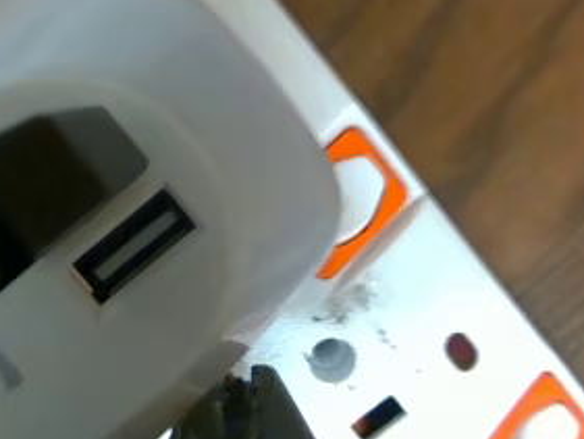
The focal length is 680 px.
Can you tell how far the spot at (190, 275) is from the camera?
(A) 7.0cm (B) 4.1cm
(A)

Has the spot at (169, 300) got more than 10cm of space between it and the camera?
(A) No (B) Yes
(A)

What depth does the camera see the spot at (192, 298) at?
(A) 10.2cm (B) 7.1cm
(B)

